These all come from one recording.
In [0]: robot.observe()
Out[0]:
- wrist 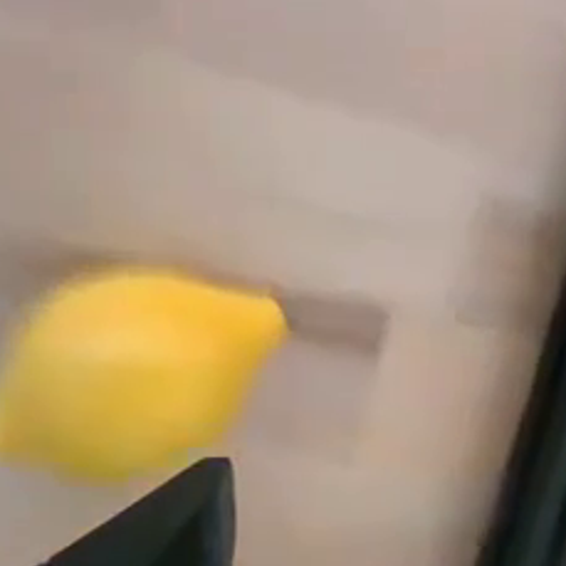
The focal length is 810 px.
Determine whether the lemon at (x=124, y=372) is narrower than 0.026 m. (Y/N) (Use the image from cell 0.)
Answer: N
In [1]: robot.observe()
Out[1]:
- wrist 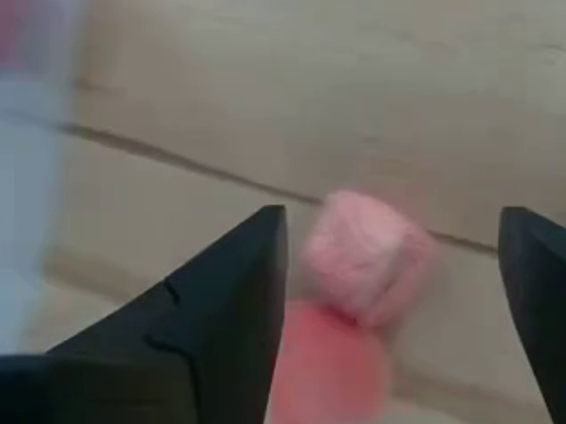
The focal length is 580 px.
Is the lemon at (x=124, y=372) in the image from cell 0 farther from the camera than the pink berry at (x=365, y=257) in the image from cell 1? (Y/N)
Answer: Y
